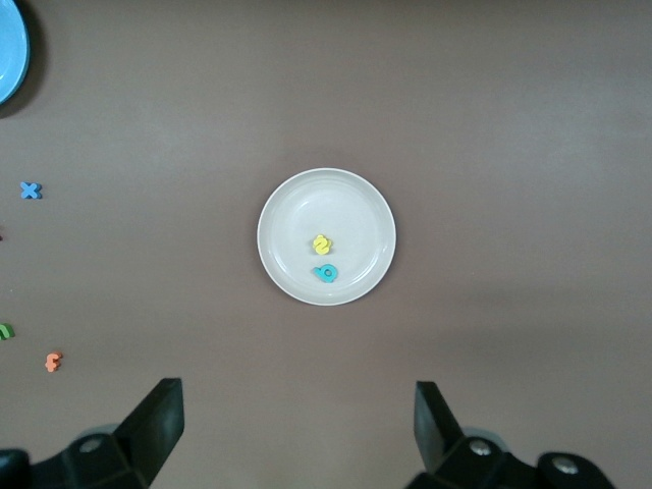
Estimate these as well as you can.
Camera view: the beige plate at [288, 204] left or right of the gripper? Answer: left
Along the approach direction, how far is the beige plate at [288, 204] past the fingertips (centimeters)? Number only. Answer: 42.2
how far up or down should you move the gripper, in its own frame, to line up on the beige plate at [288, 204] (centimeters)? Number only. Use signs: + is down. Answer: -7.2
